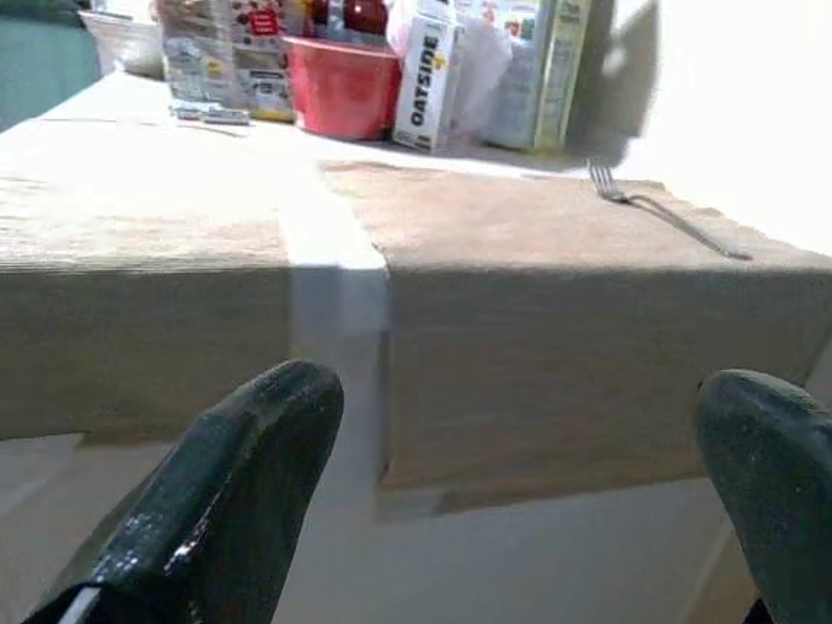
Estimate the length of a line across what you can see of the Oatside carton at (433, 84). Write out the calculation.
Actual size ≈ 5.4 cm
Opposite edges: (402, 79), (456, 88)
Size in the image = √((456 - 402)² + (88 - 79)²) = 55 px
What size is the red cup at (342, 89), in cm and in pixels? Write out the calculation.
Actual size ≈ 10.1 cm
Opposite edges: (293, 84), (395, 96)
Size in the image = √((395 - 293)² + (96 - 84)²) = 103 px
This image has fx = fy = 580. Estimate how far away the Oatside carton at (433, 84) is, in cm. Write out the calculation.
Depth = focal length · actual size / size in the image = 580 · 5.4 / 55 = 56.9 cm
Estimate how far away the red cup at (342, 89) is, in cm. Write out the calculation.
Depth = focal length · actual size / size in the image = 580 · 10.1 / 103 = 56.9 cm
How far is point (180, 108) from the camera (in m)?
0.567
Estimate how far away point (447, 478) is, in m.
0.382
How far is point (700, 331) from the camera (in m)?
0.388
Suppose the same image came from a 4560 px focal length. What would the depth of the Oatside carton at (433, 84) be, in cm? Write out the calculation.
Depth = focal length · actual size / size in the image = 4560 · 5.4 / 55 = 447.7 cm
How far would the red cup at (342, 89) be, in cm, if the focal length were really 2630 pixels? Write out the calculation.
Depth = focal length · actual size / size in the image = 2630 · 10.1 / 103 = 257.9 cm
